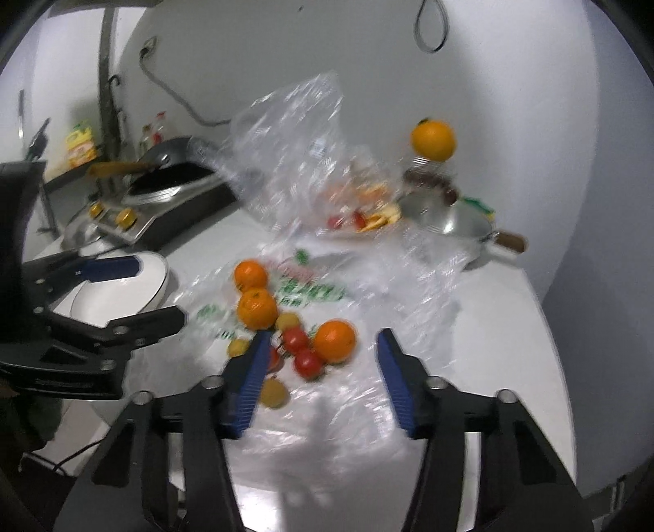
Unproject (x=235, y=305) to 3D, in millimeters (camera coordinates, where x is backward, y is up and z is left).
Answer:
(-288, -45, 106)

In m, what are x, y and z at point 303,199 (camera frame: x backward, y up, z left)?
(-0.380, 0.106, 0.030)

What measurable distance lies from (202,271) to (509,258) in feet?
1.73

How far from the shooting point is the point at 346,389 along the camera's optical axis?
0.665 feet

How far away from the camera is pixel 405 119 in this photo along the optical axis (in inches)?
20.34

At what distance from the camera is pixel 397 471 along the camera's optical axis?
137mm

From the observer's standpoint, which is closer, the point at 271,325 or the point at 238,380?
the point at 238,380

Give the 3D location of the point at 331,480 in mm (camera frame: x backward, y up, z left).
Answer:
(-135, -155, -6)

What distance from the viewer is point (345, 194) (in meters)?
0.40

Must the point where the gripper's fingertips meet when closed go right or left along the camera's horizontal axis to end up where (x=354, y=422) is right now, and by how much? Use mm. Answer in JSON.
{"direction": "right", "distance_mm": 24}

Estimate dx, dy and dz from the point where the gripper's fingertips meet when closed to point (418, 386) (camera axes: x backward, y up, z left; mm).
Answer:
(55, -4, -31)

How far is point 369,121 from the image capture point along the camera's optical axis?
548mm

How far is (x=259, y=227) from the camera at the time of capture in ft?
1.51

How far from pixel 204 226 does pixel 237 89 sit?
463 mm

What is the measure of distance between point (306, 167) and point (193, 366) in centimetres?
32.9

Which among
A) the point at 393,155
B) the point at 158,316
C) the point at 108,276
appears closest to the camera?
the point at 158,316

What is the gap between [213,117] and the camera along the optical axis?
0.66 meters

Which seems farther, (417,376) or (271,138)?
(271,138)

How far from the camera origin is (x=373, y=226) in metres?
0.41

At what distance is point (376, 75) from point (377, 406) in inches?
25.86

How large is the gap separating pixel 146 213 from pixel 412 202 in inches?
18.02

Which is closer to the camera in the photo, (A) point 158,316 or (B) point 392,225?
(A) point 158,316

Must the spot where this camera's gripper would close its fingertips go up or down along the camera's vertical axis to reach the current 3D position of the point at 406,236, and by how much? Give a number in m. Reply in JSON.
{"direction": "up", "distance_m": 0.070}

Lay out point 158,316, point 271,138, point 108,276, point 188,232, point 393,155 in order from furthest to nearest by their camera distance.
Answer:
point 393,155, point 188,232, point 271,138, point 108,276, point 158,316

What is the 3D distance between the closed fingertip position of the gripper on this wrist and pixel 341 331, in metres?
0.09

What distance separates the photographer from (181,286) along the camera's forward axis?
0.32 m

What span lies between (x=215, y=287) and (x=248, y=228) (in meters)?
0.18
